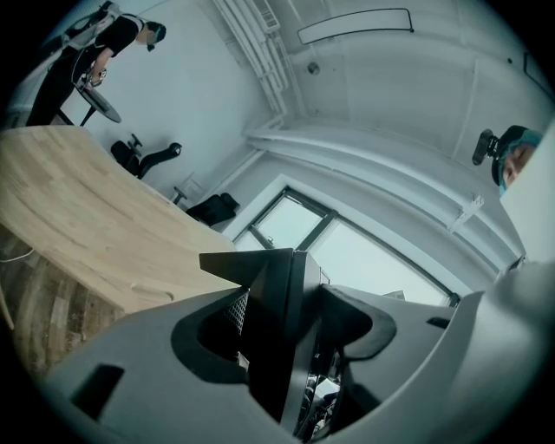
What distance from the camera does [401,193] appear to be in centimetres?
85.8

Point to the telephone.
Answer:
(276, 313)

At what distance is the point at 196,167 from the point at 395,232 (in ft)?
9.685

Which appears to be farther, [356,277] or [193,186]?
[193,186]

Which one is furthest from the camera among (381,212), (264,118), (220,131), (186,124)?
(264,118)

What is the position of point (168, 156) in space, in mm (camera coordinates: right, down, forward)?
(-1515, -881, 1338)

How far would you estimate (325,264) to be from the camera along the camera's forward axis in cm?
142.7

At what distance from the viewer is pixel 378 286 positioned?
1.100 m

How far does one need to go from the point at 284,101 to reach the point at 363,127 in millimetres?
1542

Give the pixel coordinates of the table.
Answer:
(77, 225)

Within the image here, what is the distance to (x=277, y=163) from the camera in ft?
6.977

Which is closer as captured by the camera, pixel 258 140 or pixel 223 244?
pixel 223 244

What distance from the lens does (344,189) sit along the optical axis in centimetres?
139.7

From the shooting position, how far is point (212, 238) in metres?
0.910

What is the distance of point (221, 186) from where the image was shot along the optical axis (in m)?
2.060

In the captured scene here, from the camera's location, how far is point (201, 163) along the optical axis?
2.029 m

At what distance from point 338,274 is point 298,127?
2.616m

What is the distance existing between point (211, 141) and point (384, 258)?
3067 millimetres

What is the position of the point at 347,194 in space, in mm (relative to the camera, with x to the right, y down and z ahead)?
(728, -302, 1354)
